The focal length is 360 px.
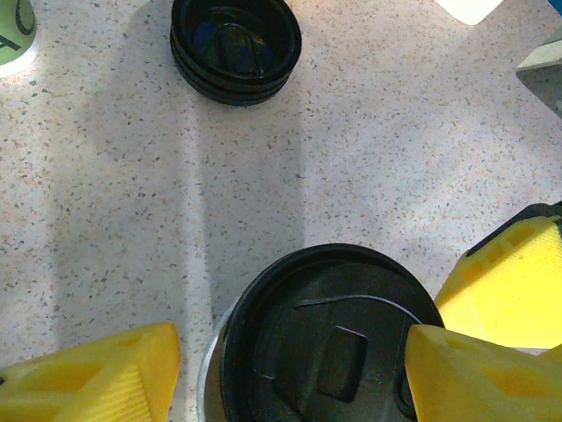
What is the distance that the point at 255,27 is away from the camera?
0.27 meters

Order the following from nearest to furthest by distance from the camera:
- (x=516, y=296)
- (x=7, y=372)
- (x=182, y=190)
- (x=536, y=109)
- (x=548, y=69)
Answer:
(x=7, y=372)
(x=548, y=69)
(x=516, y=296)
(x=182, y=190)
(x=536, y=109)

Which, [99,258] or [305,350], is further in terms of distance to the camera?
[99,258]

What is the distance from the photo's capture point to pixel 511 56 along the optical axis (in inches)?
14.53

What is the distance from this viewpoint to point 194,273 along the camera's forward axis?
0.24 meters

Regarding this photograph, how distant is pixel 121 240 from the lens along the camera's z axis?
0.23m

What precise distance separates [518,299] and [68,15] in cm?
32.9

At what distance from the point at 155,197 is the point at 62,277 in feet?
0.24

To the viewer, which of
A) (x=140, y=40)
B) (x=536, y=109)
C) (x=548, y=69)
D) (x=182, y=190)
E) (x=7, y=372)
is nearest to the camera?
(x=7, y=372)

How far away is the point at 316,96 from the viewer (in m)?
0.30

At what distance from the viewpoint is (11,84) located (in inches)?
9.44

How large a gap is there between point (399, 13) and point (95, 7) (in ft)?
0.88

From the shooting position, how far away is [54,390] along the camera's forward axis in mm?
67

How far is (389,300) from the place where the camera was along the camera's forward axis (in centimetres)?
12.7

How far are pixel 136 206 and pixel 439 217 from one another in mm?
232

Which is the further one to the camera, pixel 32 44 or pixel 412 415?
pixel 32 44

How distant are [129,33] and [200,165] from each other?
11.6 cm

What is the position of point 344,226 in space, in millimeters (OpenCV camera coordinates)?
(48, 12, 272)

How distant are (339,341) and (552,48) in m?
0.11

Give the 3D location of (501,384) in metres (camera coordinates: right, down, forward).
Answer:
(0.043, 0.034, 0.069)

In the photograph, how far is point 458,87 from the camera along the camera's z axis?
33.8cm

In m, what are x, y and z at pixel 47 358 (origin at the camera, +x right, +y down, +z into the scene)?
(-0.046, 0.029, 0.071)
